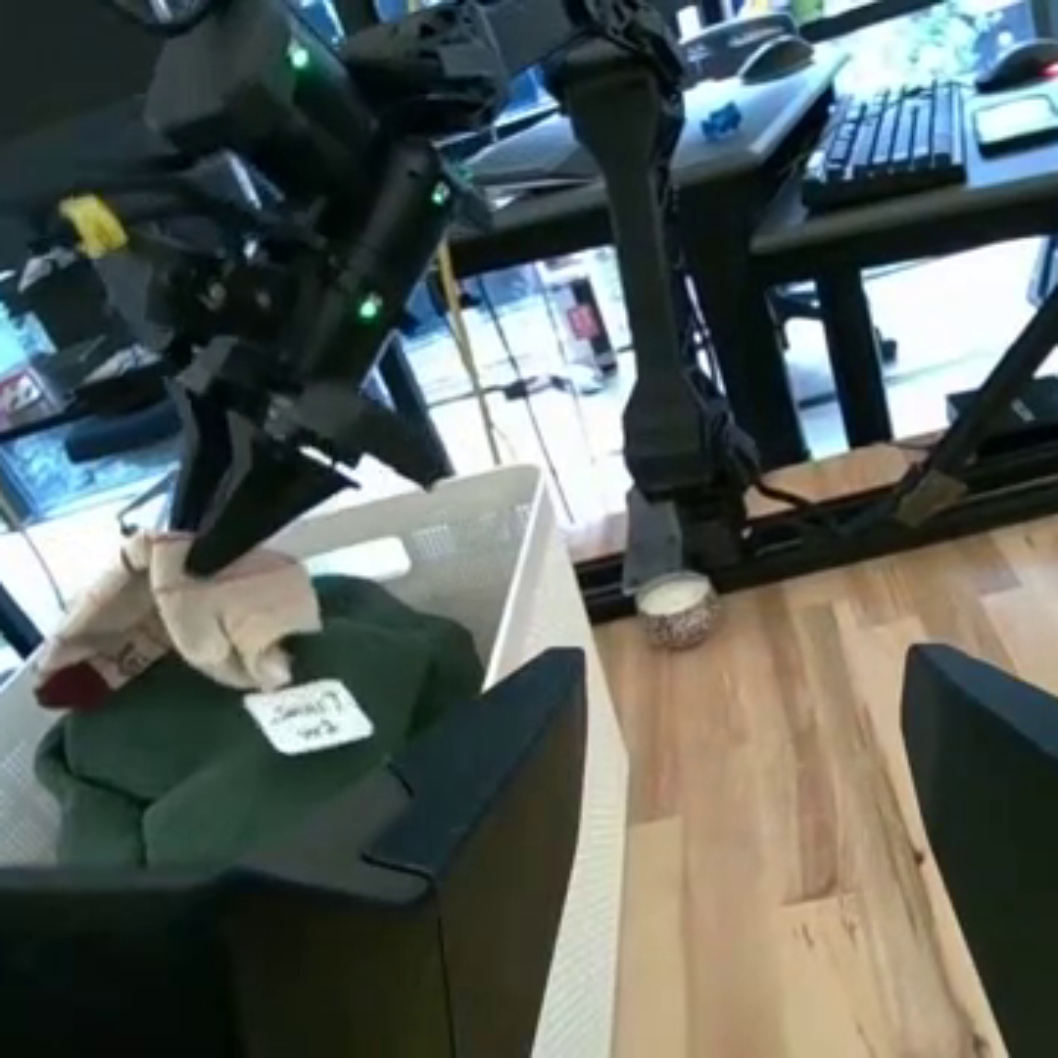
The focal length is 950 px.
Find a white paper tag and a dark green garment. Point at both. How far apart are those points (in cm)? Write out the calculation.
White paper tag: at (307, 715), depth ~ 44.4 cm
Dark green garment: at (171, 780), depth ~ 44.3 cm
Difference across the image ~ 7.0 cm
Depth difference = 44.4 - 44.3 = 0.1 cm
Distance = sqrt(difference across the image**2 + depth difference**2) = sqrt(7.0**2 + 0.1**2) = 7.0 cm
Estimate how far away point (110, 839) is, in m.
0.434
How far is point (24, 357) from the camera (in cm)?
241.1
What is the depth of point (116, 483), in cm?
350.3
